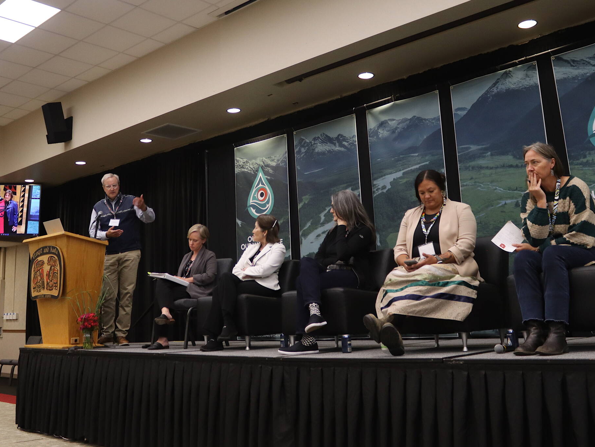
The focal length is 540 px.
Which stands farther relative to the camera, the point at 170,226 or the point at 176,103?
the point at 170,226

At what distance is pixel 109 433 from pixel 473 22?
395 cm

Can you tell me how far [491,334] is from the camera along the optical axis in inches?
173

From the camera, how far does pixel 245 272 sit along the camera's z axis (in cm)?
380

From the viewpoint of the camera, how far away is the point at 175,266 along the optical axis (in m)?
6.85

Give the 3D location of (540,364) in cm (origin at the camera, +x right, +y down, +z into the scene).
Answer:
(86, 50, 194)

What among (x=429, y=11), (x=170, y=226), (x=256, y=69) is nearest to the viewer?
(x=429, y=11)

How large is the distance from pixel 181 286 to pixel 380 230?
1.99 m

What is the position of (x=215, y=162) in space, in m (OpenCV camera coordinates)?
(-1.01, -0.75, 6.67)

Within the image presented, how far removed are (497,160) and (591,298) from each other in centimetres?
245

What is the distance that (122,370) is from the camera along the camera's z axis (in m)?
3.45

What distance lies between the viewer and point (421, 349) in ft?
10.0

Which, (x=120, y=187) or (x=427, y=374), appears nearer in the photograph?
(x=427, y=374)

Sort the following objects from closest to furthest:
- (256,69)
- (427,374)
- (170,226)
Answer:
(427,374)
(256,69)
(170,226)

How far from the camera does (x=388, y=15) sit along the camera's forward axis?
13.9 ft

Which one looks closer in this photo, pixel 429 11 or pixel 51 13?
pixel 429 11

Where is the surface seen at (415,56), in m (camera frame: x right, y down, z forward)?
(1.04, -1.47, 4.81)

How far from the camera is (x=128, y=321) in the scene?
4.99 meters

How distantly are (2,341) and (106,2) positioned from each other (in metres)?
6.99

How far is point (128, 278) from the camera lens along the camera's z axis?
5114 mm

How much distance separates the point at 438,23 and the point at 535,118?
3.63 ft

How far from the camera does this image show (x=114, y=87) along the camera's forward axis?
6325 millimetres

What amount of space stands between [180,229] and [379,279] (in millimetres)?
3955
